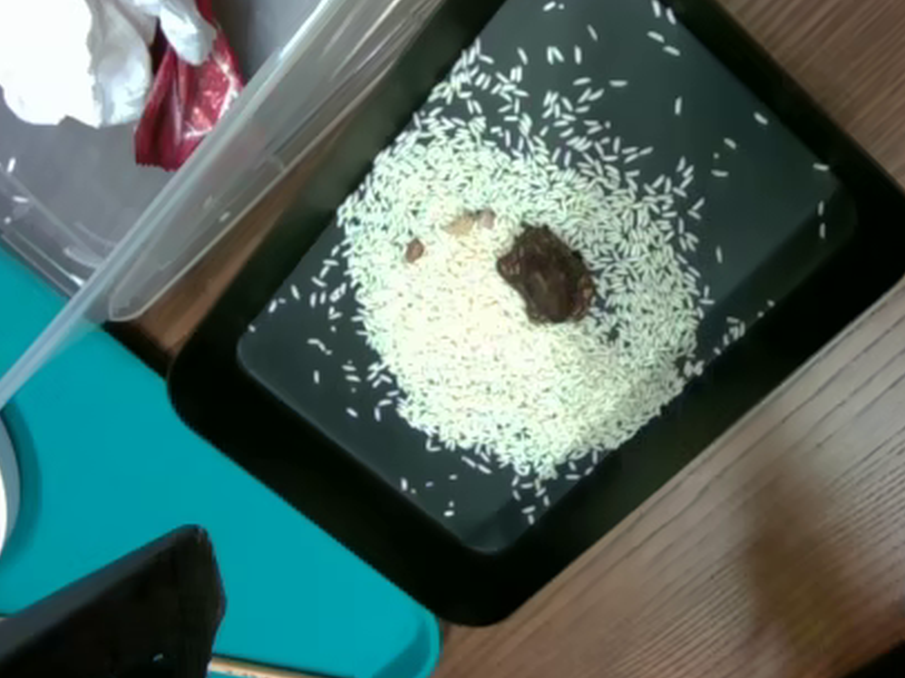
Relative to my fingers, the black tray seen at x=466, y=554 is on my left.
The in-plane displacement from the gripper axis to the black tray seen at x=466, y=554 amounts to 5.0 centimeters to the left and 19.7 centimeters down.
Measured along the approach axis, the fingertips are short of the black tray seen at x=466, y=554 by 20.9 centimeters.
